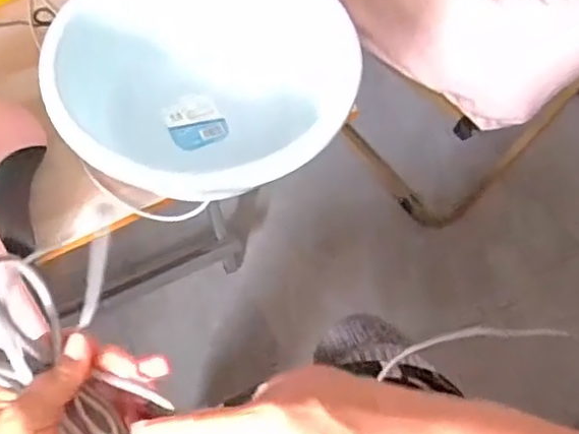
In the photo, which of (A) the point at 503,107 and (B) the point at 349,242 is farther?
(B) the point at 349,242

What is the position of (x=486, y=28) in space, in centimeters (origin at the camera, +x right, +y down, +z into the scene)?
(24.1, -23.5, 86.0)

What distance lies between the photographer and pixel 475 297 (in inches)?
49.96

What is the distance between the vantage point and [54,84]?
569 millimetres

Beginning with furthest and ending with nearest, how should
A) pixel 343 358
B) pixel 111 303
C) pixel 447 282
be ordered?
pixel 447 282 → pixel 111 303 → pixel 343 358

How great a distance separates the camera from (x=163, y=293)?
46.05 inches

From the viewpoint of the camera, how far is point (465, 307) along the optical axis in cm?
125.5

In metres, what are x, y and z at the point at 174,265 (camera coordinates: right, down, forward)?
(-0.213, 0.090, 1.180)

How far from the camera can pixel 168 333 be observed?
1165mm

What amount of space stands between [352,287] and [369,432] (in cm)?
86.1

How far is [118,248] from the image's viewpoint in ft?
3.75

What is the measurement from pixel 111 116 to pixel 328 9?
0.24 m

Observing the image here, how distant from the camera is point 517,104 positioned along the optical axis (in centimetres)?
85.6

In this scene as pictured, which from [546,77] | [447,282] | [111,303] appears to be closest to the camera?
[546,77]

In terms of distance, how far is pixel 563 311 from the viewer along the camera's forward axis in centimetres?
128.1

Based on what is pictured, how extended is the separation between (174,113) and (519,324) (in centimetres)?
83.5

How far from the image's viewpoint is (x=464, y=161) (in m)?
1.39

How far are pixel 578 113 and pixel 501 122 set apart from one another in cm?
69.2

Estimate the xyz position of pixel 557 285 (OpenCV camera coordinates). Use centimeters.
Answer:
(47.9, 12.4, 129.2)

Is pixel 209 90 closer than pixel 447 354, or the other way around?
pixel 209 90

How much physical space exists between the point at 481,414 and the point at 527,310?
98.8 centimetres

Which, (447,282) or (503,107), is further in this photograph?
(447,282)

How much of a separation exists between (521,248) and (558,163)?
310 mm
